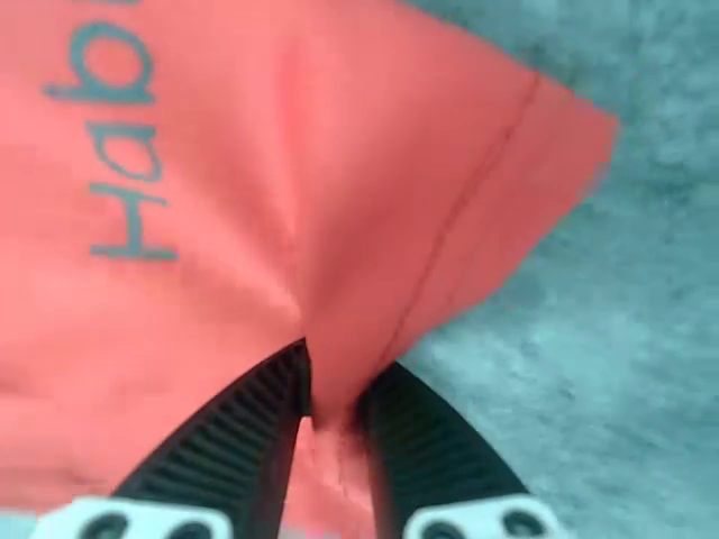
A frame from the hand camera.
For the point at column 598, row 402 versus the point at column 679, row 165, closer to the camera is the point at column 679, row 165.
The point at column 561, row 125 is at a depth of 3in.
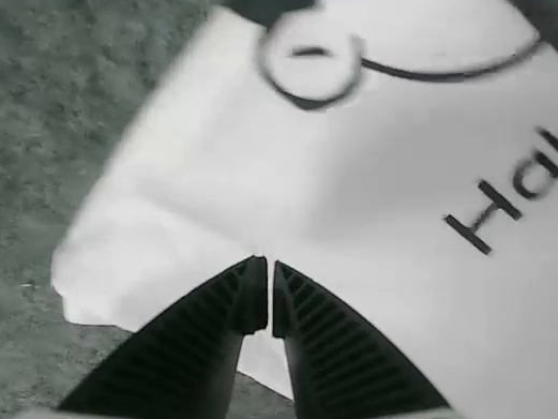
For the point at column 255, row 43 versus the point at column 352, row 263, closer to the camera is the point at column 255, row 43.
The point at column 83, row 66 is at a depth of 6in.
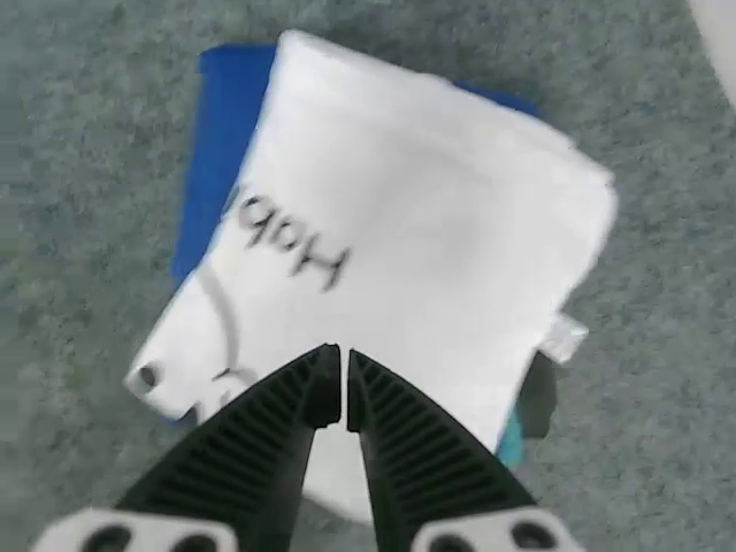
For the white shirt at column 403, row 230 versus the point at column 28, row 191, closer to the camera is the white shirt at column 403, row 230.
The blue shirt at column 224, row 151 is at a depth of 9in.
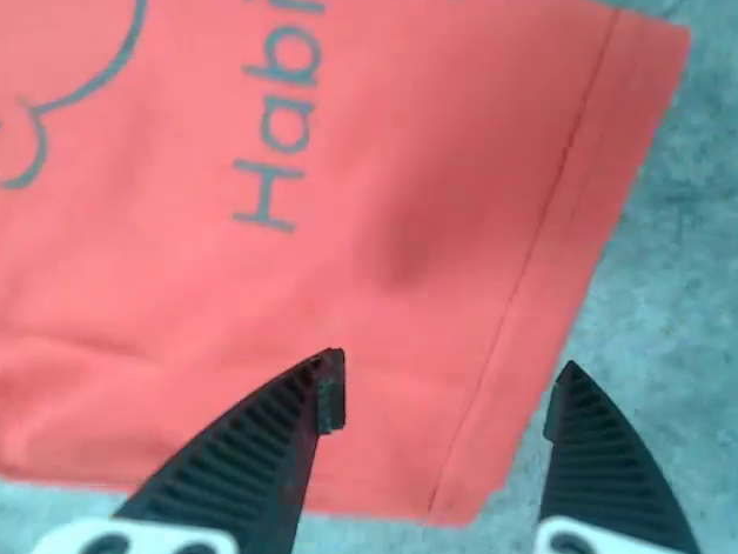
For the point at column 729, row 98 versus the point at column 662, row 538, closer to the camera is the point at column 662, row 538.
The cloth at column 383, row 186 is at a depth of 5in.
